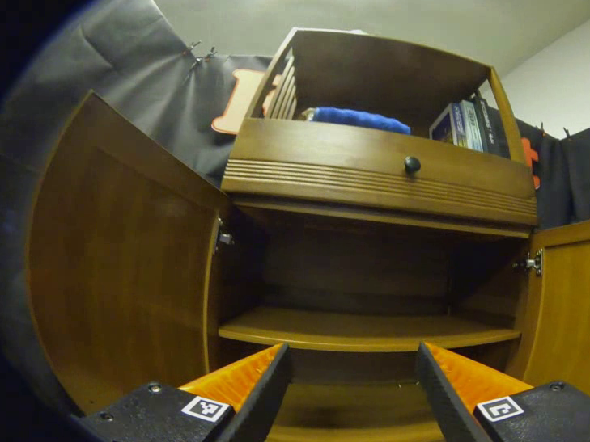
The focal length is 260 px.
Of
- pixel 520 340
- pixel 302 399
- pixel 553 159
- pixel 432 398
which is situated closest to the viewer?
pixel 432 398

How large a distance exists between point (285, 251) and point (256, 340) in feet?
1.08

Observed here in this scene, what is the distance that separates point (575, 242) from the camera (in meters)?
0.20

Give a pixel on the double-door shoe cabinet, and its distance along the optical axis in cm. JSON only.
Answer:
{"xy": [372, 256], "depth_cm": 62.4}

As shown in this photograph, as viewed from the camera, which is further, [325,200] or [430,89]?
[430,89]

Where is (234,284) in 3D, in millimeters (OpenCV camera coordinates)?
(-107, 120, 422)

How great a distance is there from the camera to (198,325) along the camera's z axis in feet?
0.96

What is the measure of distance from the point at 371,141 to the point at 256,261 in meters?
0.37

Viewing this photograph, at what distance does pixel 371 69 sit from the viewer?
570mm

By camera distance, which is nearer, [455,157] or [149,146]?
[149,146]

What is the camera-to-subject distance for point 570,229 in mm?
214

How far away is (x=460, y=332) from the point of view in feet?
1.14

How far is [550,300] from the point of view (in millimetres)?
230

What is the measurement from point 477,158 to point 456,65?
1.287ft

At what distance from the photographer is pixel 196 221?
29.2 cm

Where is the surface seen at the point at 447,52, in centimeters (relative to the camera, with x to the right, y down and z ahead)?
(34.8, -50.3, 44.1)

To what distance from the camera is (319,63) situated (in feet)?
1.93

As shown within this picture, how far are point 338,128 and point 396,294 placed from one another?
1.611 ft
